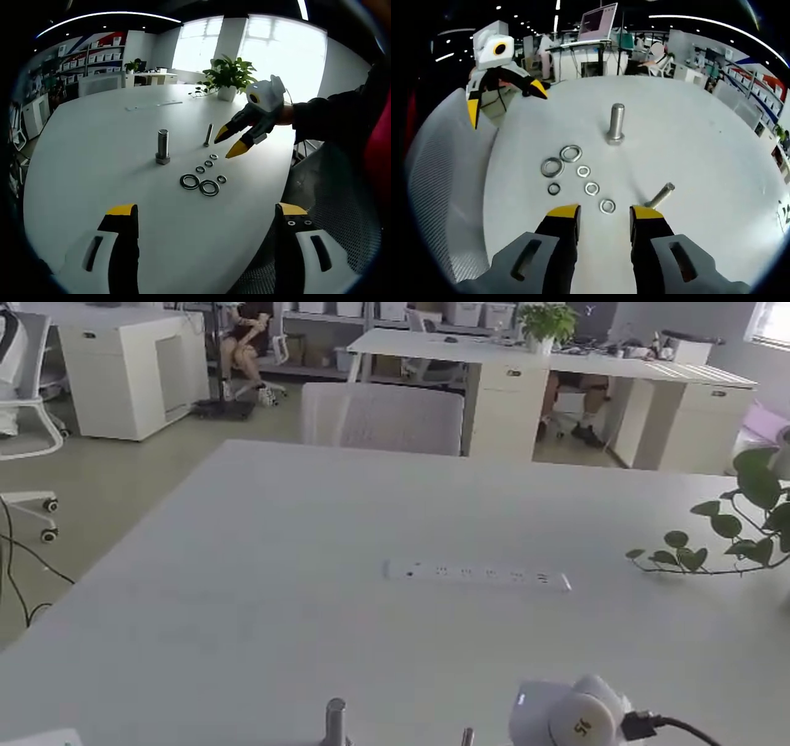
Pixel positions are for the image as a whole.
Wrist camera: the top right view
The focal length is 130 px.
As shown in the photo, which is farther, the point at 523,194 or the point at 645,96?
the point at 645,96

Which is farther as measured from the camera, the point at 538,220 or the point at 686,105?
the point at 686,105

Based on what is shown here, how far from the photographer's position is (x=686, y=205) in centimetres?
13.6

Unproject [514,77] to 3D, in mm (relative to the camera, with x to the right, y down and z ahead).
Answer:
(-170, -143, 186)

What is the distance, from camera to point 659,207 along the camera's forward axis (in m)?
0.14

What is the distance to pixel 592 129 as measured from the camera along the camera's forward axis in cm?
24.2

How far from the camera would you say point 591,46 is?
53.7cm

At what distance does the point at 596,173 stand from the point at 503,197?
5.61 inches

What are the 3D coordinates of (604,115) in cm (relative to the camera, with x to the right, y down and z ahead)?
(1.0, -7.3, 27.6)

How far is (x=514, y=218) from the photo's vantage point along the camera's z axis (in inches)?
4.73

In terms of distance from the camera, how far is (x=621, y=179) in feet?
0.55

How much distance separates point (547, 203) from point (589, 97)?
0.964 feet

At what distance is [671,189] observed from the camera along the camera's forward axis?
9.4 cm

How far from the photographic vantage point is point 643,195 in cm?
15.1

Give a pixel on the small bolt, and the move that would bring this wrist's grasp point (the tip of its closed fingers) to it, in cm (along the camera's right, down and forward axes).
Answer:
[660, 195], offset (5.1, -1.9, -2.1)

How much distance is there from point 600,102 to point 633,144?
16.5cm

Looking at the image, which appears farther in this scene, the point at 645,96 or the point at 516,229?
the point at 645,96

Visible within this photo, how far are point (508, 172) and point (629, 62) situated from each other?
8.054 ft
